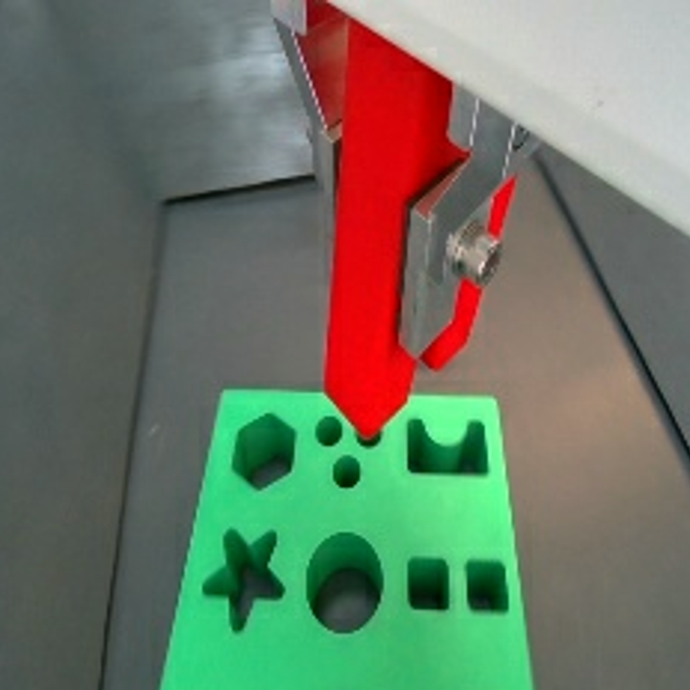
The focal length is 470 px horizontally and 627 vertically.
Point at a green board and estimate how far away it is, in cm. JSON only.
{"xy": [331, 575], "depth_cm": 36.5}
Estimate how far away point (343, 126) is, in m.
0.113
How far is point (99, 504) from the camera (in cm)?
37.9
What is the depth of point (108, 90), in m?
0.569
